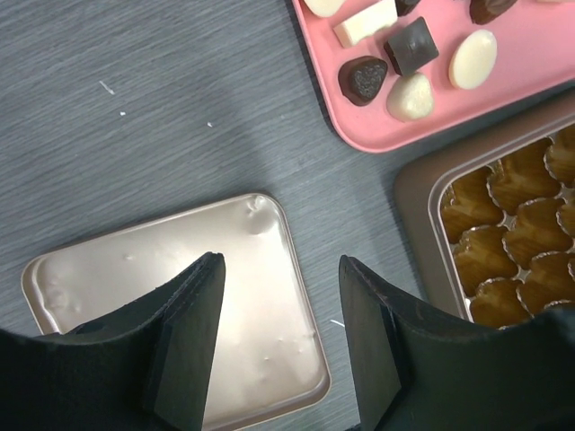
the chocolate at pixel 411,45 z distance from camera ... 0.222 m
farther of the flat rose-gold lid at pixel 253,310 and pixel 105,117 ... the flat rose-gold lid at pixel 253,310
the pink tray at pixel 530,67 depth estimate ... 0.252 m
distance between the pink tray at pixel 530,67 and the chocolate at pixel 411,45 ... 0.101 m
pixel 11,143 z-depth ... 0.222 m
